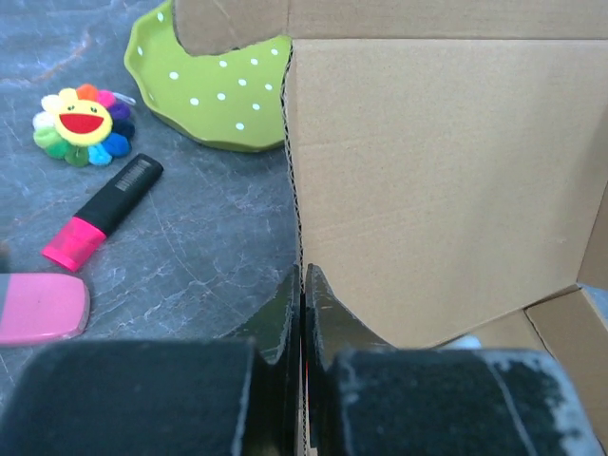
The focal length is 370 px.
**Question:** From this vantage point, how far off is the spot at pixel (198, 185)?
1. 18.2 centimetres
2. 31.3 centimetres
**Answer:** 2. 31.3 centimetres

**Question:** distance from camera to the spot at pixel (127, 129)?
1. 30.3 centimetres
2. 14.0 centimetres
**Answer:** 1. 30.3 centimetres

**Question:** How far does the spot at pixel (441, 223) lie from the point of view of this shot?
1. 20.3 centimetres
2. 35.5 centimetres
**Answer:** 1. 20.3 centimetres

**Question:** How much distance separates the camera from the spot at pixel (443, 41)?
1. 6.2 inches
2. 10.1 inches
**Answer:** 1. 6.2 inches

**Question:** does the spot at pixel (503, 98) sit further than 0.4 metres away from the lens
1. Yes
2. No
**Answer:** 2. No

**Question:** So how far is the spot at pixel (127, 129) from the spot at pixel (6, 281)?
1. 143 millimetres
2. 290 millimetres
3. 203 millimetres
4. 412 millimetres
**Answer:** 1. 143 millimetres

